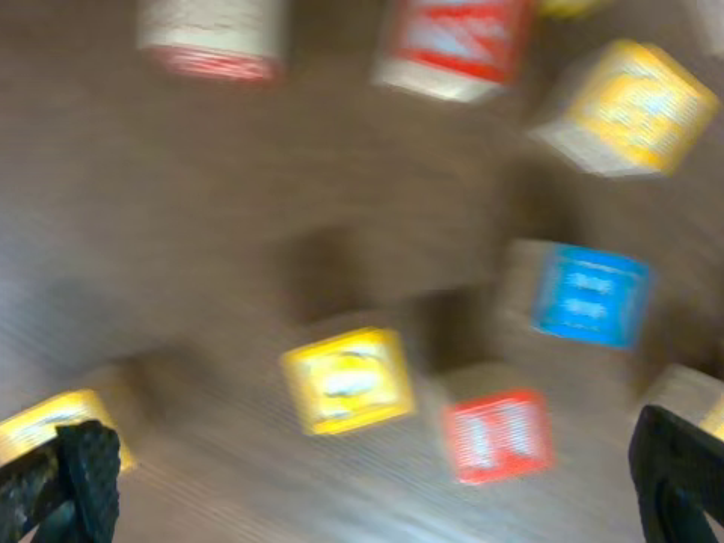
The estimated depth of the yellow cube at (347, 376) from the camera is 16.9cm.
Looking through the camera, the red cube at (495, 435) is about 17.1cm away.
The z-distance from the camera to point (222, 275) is 18.3cm.
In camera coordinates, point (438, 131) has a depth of 18.6cm.
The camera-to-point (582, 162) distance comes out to 19.0cm.
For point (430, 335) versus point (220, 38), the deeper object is point (430, 335).
